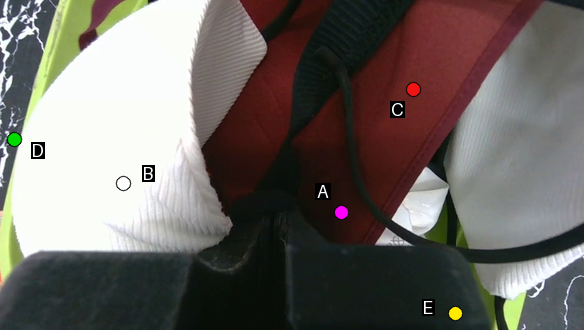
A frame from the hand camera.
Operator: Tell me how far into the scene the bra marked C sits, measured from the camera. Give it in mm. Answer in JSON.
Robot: {"answer_mm": 107}
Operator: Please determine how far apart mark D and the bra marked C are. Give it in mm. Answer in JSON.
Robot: {"answer_mm": 356}
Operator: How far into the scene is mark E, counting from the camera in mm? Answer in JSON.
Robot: {"answer_mm": 30}
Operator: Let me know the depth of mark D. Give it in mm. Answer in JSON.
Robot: {"answer_mm": 282}
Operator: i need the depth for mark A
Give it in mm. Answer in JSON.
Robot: {"answer_mm": 123}
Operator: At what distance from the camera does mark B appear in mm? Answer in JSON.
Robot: {"answer_mm": 78}
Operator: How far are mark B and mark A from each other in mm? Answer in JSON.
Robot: {"answer_mm": 80}
